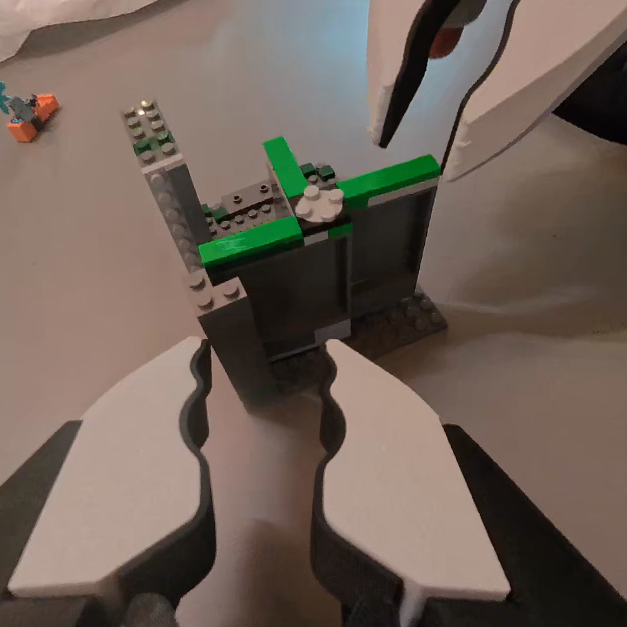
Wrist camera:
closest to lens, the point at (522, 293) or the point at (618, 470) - the point at (618, 470)
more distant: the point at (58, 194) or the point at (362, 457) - the point at (58, 194)
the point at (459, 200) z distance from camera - 24.9 centimetres
